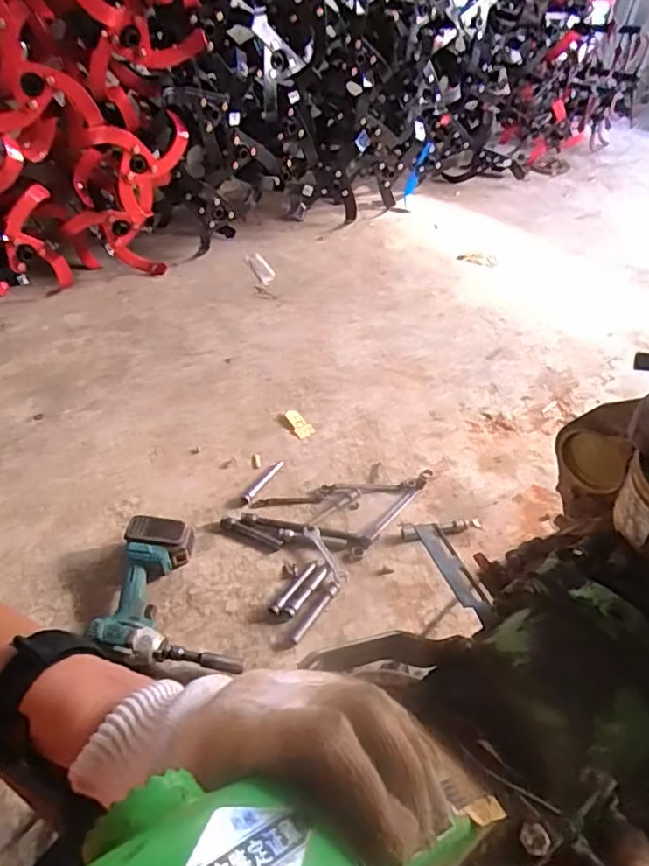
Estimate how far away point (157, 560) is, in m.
0.982
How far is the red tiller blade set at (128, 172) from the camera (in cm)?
164.9
